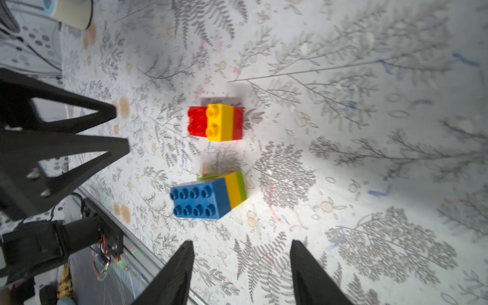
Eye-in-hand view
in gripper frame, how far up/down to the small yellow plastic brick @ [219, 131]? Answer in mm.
up 34
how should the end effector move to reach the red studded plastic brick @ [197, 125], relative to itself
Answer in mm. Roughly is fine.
left 52, up 27, forward 122
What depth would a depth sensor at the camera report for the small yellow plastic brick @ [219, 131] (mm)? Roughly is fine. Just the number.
155
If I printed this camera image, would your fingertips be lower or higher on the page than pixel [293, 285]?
higher
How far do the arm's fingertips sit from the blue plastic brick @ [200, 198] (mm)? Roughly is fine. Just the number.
78
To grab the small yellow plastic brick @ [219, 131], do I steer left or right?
left
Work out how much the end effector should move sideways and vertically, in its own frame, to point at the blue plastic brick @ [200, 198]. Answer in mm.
left 40, down 21
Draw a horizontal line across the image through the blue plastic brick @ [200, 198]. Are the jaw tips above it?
no
